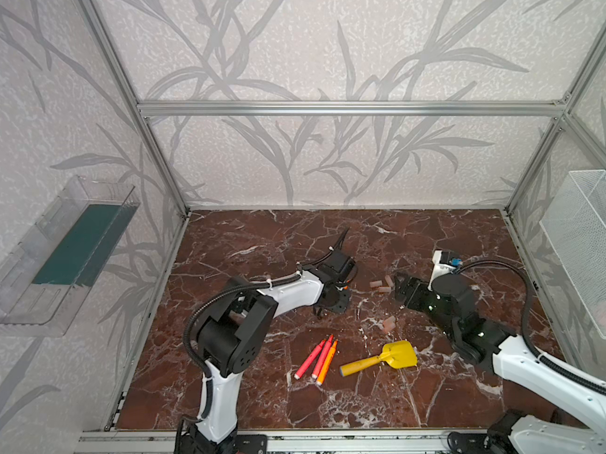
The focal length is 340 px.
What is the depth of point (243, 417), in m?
0.803
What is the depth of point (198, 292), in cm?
102.4
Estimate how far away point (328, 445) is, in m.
0.772
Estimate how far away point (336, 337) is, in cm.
93.0
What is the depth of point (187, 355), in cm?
51.3
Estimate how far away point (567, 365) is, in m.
0.509
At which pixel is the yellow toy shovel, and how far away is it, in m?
(399, 354), 0.898 m
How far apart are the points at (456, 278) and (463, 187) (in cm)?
68.5
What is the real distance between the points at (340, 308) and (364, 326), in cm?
10.8
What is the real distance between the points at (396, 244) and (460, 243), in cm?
21.3
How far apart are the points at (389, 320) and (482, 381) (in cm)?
27.0
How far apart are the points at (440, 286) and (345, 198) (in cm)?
68.7
